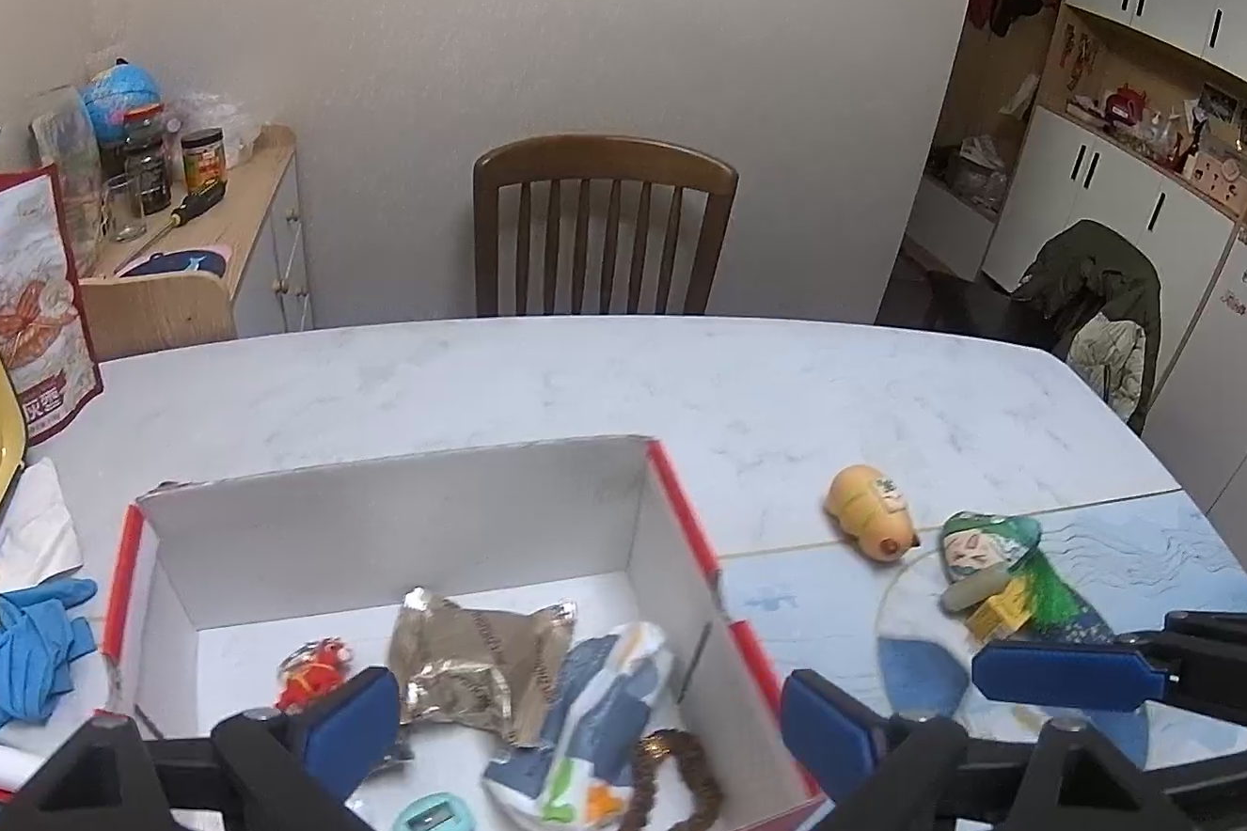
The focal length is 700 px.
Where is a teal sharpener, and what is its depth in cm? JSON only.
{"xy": [434, 826], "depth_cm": 29.5}
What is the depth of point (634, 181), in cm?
111.3
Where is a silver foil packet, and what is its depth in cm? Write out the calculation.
Location: (469, 655)
Edge pixels: (387, 646), (556, 682)
Size in pixels = √((556 − 387)² + (682 − 646)²) = 173 px
Physical size ≈ 9.0 cm
Distance = focal length × physical size ÷ size in pixels = 700 × 9.0 ÷ 173 = 36.4 cm
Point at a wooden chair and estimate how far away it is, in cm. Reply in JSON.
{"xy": [606, 223], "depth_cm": 116.8}
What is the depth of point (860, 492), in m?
0.459
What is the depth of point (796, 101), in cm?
112.6
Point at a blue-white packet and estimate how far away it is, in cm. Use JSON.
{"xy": [591, 740], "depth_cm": 29.4}
